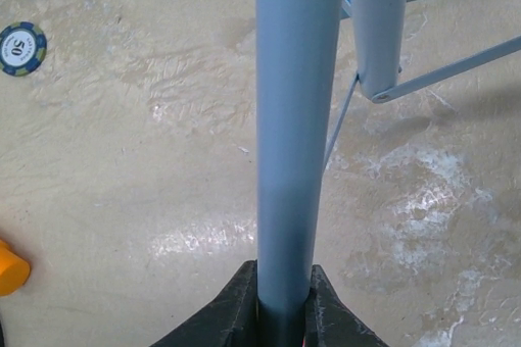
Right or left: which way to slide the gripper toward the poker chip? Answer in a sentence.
Measured against the claw, the poker chip lies left.
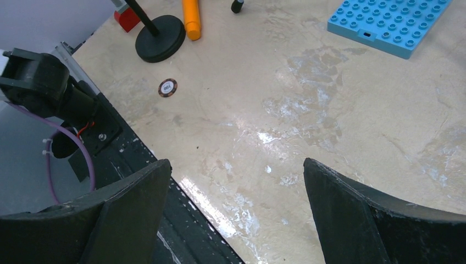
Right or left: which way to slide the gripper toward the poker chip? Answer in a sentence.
Measured against the claw, the poker chip lies left.
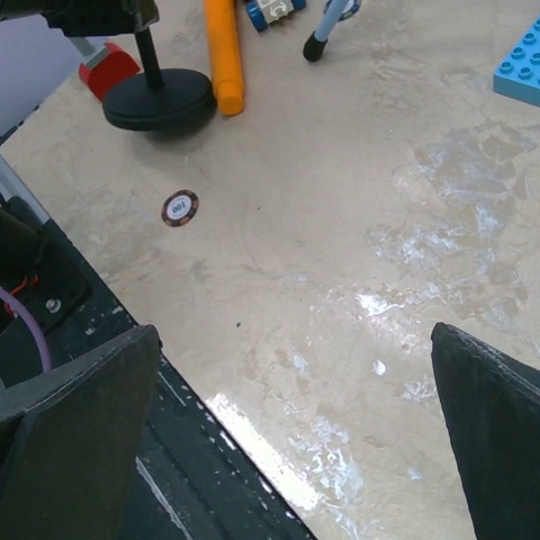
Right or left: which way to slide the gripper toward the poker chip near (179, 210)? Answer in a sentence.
Measured against the claw, the poker chip near (179, 210) lies left.
